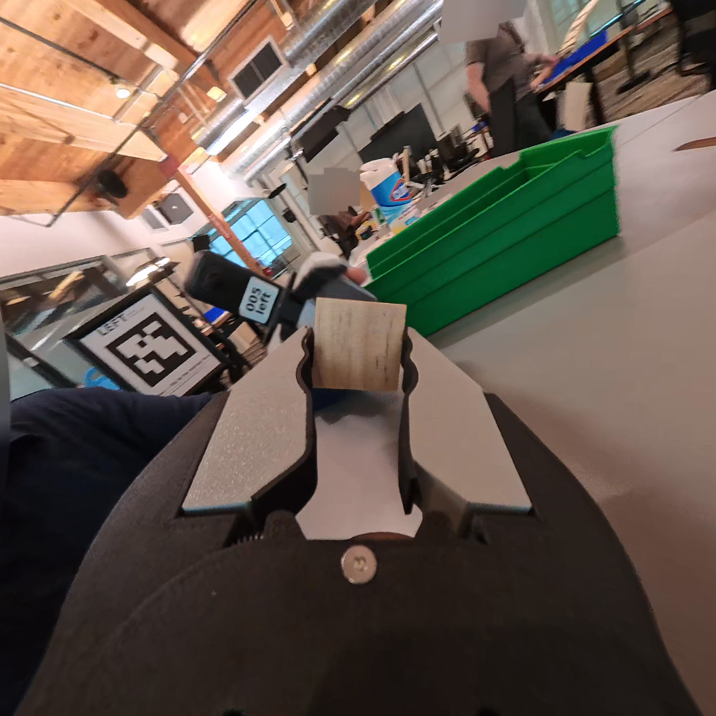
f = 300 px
### Which one is closer up, point (383, 188) or point (367, 236)?
point (383, 188)

### Which one is closer up, point (392, 637) or point (162, 287)?
point (392, 637)

### Which one is closer up, point (402, 28) or point (19, 557)?
point (19, 557)

### Estimate how far point (19, 557) lies from point (392, 637) in the physical scene. In mm, please.
414

